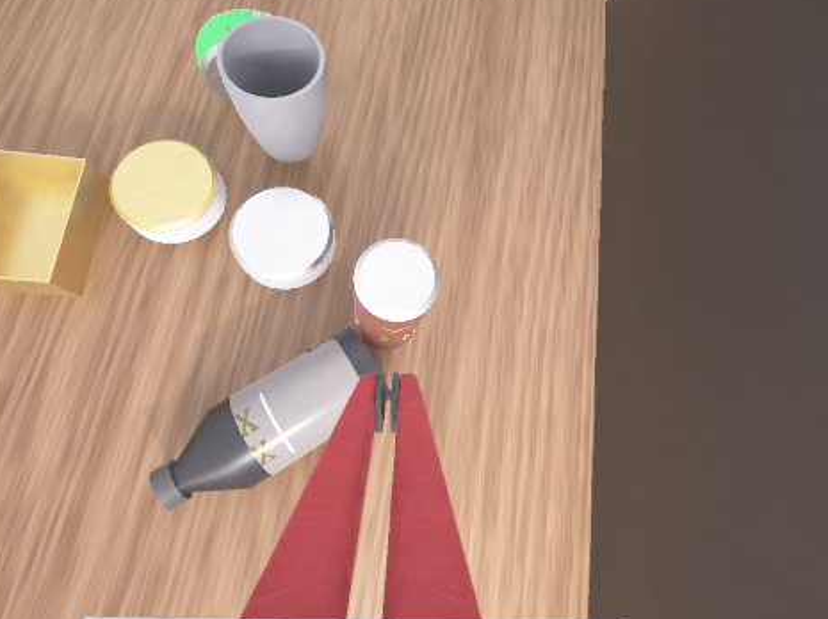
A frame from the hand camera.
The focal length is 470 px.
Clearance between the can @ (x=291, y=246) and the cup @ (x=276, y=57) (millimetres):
32 millimeters
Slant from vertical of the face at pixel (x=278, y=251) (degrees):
90°
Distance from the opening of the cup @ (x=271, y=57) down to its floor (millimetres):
103 millimeters
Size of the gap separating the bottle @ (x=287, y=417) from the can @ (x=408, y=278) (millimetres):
5 millimeters
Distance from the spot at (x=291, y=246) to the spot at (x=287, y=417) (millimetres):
137 millimeters
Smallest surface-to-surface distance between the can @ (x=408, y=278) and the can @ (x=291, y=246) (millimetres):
42 millimeters
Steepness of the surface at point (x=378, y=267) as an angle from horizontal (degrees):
0°
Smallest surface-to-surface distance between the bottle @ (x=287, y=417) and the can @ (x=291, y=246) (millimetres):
56 millimeters
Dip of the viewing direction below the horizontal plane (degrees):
76°
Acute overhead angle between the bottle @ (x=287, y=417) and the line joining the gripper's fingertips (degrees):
33°
